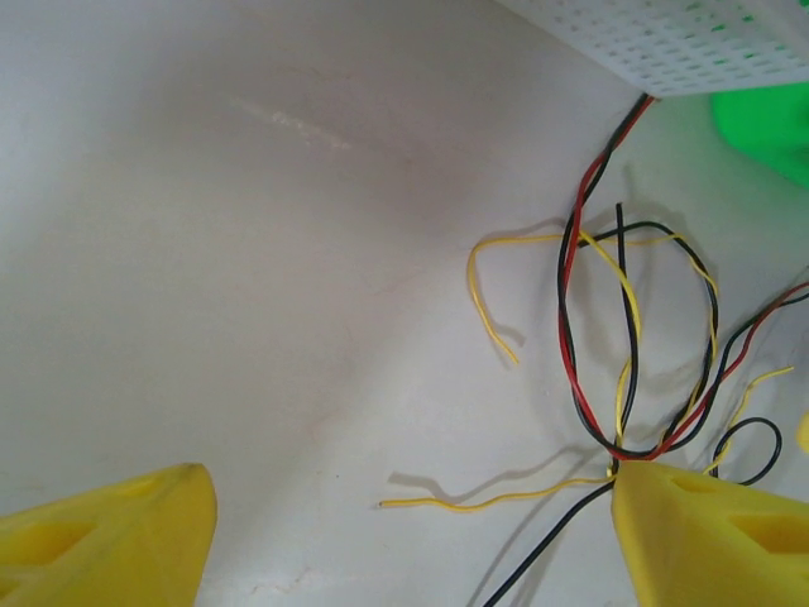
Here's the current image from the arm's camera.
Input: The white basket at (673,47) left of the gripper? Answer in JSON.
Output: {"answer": false}
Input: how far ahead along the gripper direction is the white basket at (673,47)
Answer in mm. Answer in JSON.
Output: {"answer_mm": 197}
